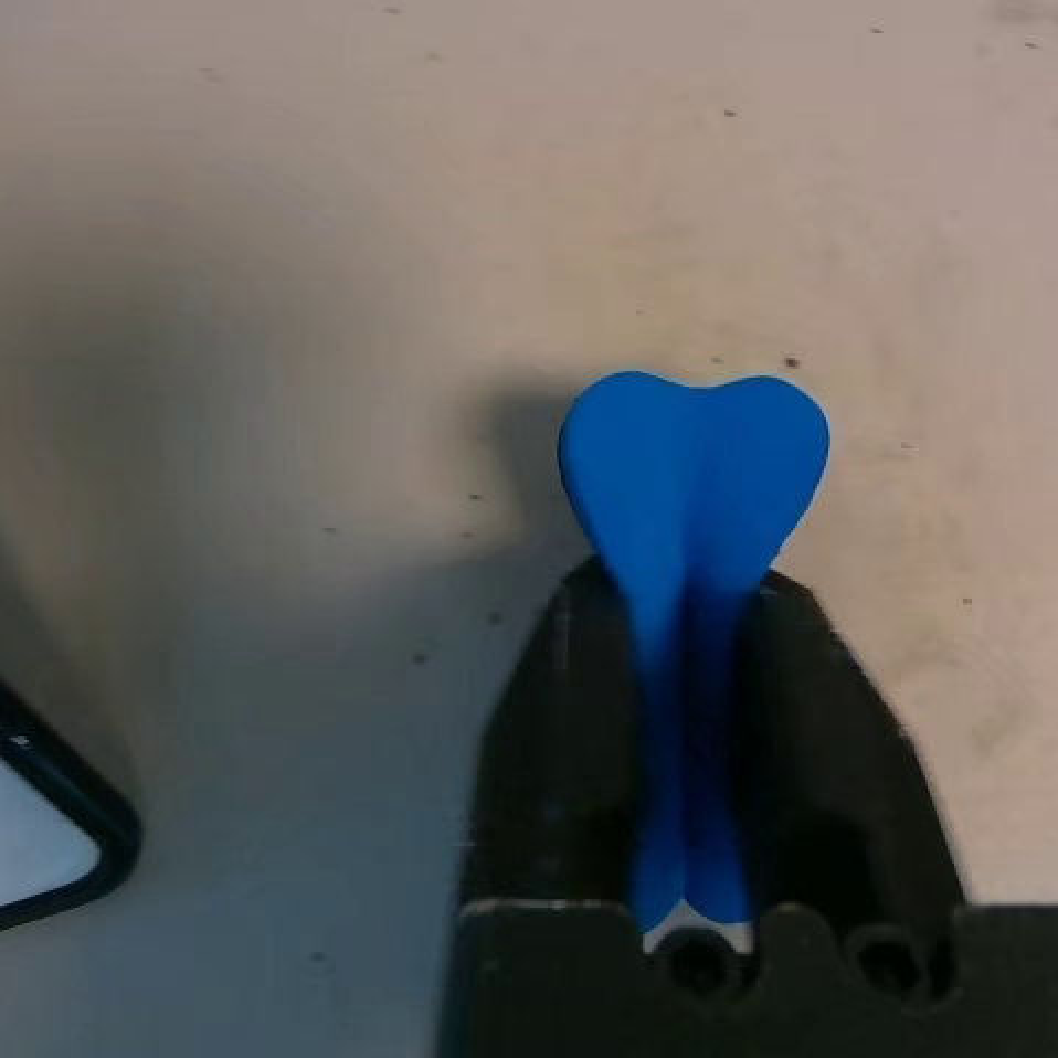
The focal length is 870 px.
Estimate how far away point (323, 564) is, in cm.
12.0
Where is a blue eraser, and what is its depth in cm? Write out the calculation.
Position in the image: (694, 471)
Endpoints: (673, 910), (697, 387)
Apparent size = √((697 - 673)² + (910 - 387)²) = 524 px
Real size ≈ 6.3 cm
Distance from the camera = focal length × real size / apparent size = 870 × 6.3 / 524 = 10.5 cm
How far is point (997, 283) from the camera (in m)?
0.119
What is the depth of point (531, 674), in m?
0.094
